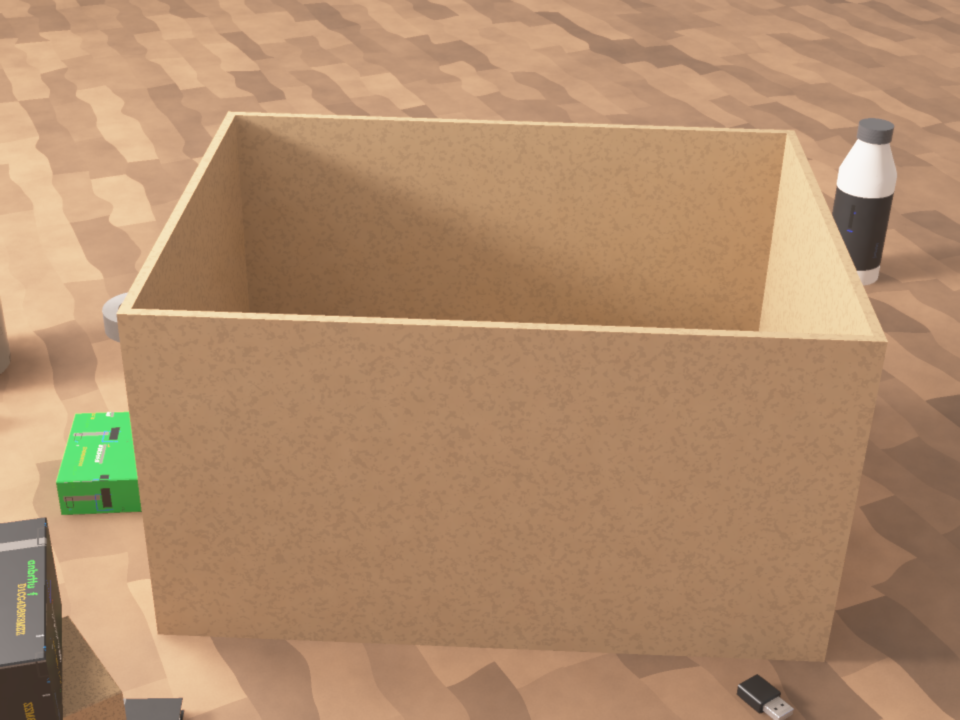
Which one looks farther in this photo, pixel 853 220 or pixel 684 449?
pixel 853 220

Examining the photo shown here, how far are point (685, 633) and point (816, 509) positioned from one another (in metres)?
0.113

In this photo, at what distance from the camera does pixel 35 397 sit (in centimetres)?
105.3

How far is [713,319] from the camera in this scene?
1.038m

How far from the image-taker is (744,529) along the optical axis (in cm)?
77.2

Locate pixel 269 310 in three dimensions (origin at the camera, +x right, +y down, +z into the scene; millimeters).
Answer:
(-161, -38, 1048)

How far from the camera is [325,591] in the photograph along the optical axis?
80.6 centimetres

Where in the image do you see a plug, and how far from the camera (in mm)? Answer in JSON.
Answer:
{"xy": [764, 698], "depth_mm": 779}

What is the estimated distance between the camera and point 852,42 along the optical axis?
187.0 centimetres

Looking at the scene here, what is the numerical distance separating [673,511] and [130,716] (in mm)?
321

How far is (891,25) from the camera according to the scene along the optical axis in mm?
1942

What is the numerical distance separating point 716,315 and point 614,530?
30.9 centimetres

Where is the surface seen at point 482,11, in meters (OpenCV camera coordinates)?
(0.004, -0.497, 1.959)

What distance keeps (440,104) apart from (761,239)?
27.85 inches

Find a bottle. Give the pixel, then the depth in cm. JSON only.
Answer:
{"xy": [866, 196], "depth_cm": 120.0}

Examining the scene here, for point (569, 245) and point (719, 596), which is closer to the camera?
point (719, 596)

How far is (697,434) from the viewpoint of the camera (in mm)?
740

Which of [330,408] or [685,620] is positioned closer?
[330,408]

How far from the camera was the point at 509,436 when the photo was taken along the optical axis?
74.6cm
